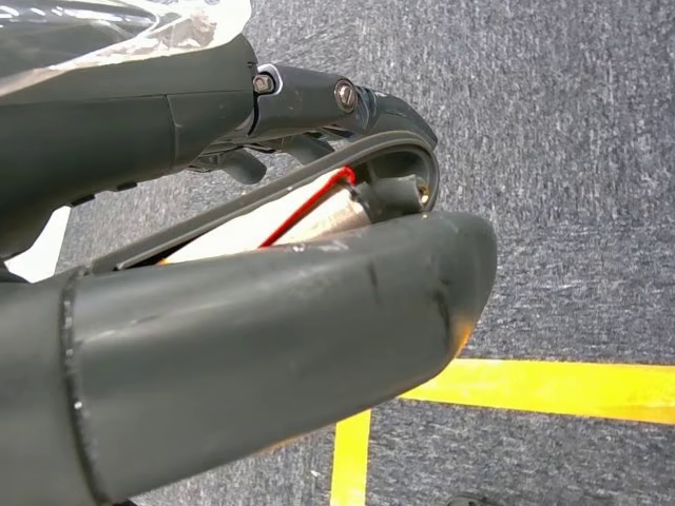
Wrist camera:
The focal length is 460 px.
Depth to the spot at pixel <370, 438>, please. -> Approximately 61.8 cm.
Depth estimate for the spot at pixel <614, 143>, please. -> Approximately 54.1 cm.
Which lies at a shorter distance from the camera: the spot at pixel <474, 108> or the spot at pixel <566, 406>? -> The spot at pixel <566, 406>.
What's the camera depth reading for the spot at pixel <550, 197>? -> Approximately 56.7 cm.
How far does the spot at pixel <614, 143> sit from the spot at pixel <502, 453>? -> Approximately 37.9 cm.
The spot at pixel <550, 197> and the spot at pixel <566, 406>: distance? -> Approximately 24.2 cm.
